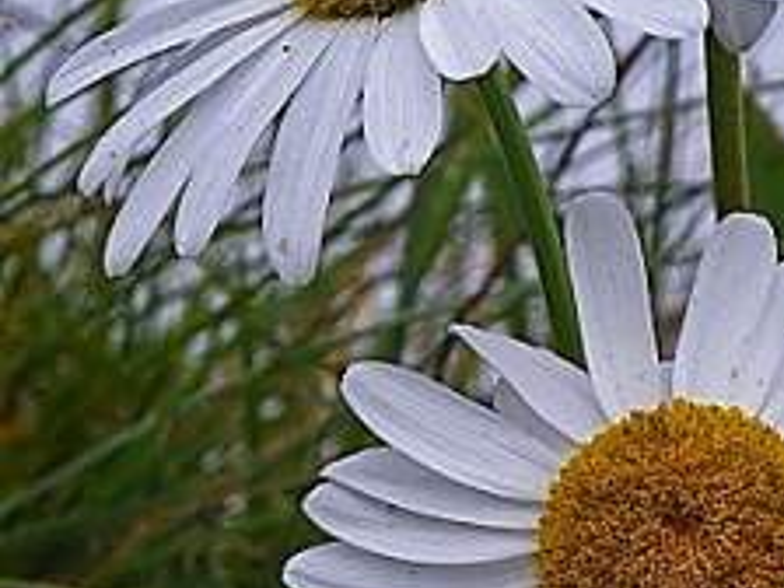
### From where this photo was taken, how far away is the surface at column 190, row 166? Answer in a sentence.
The z-distance from the camera to the surface at column 190, row 166 is 264 mm.

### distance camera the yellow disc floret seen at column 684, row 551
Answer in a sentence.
Looking through the camera, the yellow disc floret seen at column 684, row 551 is about 253 mm away.

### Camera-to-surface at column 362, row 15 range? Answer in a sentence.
The depth of the surface at column 362, row 15 is 264 mm.

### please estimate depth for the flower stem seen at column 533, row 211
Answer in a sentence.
The depth at the flower stem seen at column 533, row 211 is 262 mm.

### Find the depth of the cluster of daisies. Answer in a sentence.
The cluster of daisies has a depth from the camera of 258 mm.

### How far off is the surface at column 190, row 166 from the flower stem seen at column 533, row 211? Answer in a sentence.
The distance separating the flower stem seen at column 533, row 211 and the surface at column 190, row 166 is roughly 22 mm.

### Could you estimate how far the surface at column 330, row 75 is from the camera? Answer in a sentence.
In this image, the depth of the surface at column 330, row 75 is roughly 259 mm.

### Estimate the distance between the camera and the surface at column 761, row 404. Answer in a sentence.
The camera sees the surface at column 761, row 404 at a depth of 265 mm.

